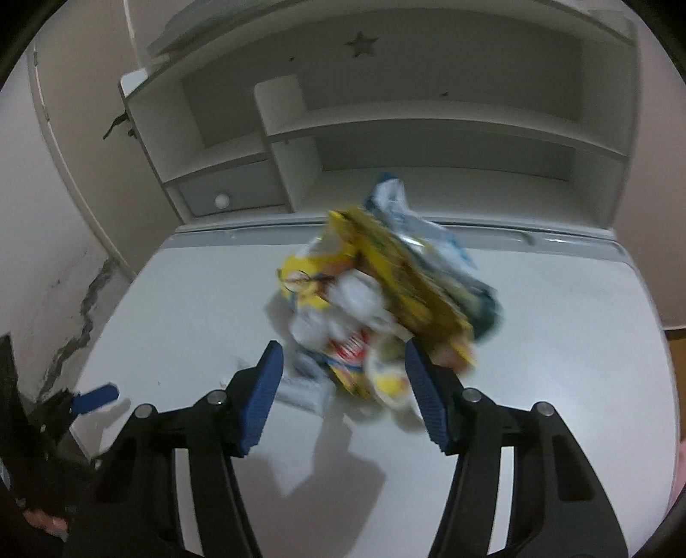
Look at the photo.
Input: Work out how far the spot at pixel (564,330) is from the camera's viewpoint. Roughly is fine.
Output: 0.18m.
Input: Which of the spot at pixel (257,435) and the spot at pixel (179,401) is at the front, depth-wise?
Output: The spot at pixel (257,435).
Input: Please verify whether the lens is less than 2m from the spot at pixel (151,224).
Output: Yes.
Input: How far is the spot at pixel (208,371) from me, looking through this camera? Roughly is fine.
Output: 0.22m.
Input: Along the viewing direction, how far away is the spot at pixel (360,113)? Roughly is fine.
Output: 0.28m.
